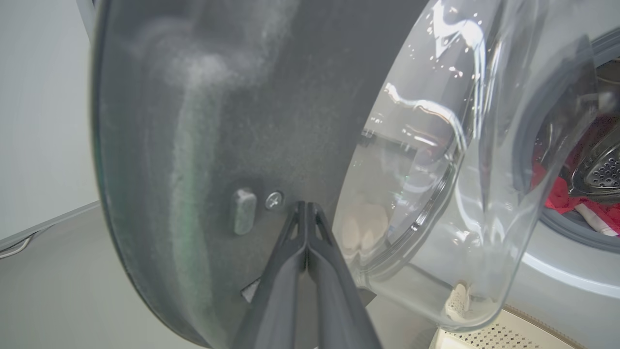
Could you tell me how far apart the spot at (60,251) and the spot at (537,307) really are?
Approximately 1.065 m
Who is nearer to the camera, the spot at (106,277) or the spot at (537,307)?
The spot at (537,307)
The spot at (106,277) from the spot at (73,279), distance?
Approximately 0.073 m
